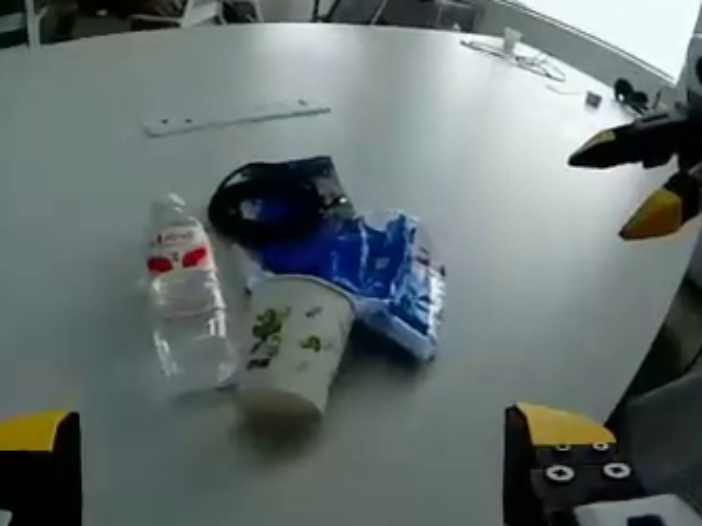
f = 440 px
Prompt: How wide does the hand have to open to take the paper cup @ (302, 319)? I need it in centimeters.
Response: ~6 cm.

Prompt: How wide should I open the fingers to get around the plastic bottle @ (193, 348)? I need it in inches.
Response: ~2 in.

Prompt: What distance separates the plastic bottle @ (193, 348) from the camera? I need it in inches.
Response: ~10 in.

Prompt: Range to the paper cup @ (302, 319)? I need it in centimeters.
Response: ~27 cm.

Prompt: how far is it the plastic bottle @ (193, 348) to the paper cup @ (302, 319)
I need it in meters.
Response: ~0.07 m.

